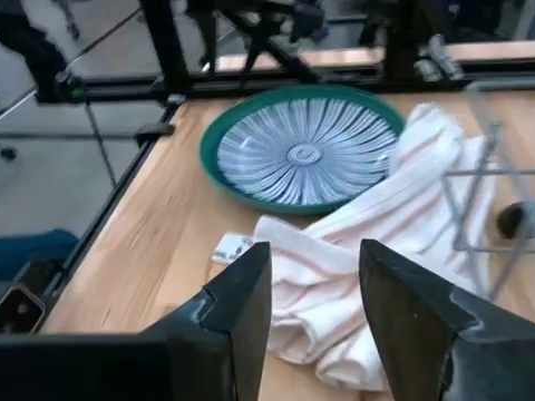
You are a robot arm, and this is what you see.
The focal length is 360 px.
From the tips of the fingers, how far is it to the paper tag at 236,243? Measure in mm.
around 263 mm
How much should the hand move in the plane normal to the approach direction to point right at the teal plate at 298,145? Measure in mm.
12 mm to the right, 35 mm down
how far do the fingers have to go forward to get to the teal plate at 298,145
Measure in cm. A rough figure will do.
around 33 cm
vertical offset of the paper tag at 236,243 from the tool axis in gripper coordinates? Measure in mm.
114 mm down
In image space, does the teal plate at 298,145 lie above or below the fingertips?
above
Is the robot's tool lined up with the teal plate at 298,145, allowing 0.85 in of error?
no
